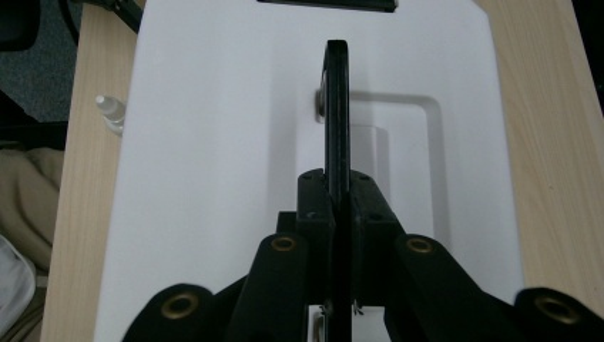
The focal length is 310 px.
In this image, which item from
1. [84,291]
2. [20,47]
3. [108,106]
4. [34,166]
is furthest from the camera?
[34,166]

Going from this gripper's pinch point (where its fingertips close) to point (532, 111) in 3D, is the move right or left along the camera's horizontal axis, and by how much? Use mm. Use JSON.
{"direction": "right", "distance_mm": 268}

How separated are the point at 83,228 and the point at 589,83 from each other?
1.961ft

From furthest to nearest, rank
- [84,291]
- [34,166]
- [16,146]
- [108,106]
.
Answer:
[16,146] → [34,166] → [84,291] → [108,106]

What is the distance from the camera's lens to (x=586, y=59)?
0.393 meters

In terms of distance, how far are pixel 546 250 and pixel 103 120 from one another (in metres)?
0.487

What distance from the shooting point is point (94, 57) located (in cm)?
33.2

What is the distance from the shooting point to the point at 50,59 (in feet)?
3.348

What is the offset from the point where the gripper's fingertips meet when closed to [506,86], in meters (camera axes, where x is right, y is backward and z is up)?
(0.240, -0.261, 0.109)

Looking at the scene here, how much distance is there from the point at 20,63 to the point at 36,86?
0.098 metres

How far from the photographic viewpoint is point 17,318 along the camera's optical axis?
34.6cm

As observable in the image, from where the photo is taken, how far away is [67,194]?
29.8 centimetres

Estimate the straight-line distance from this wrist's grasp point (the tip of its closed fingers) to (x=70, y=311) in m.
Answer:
0.298

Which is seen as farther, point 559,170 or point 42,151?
point 42,151

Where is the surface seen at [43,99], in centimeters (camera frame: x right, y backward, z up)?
(-83.4, -99.2, 23.2)

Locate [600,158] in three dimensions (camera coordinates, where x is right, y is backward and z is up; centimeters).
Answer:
(35.0, -36.1, 1.4)

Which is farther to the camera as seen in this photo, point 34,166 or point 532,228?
point 34,166

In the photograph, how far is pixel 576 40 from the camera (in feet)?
1.304

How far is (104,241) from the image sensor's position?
292mm

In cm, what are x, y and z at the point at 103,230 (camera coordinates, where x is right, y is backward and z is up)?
(-18.9, -29.4, -5.7)

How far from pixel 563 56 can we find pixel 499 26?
90 millimetres

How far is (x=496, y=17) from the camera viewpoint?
0.394 metres

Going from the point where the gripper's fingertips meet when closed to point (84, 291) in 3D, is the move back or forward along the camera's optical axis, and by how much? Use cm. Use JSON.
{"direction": "forward", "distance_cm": 16.9}

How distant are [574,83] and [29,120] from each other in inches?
32.73

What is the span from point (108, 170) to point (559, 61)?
54.1cm

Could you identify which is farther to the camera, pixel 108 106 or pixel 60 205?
pixel 60 205

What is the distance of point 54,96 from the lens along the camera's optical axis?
99.6 cm
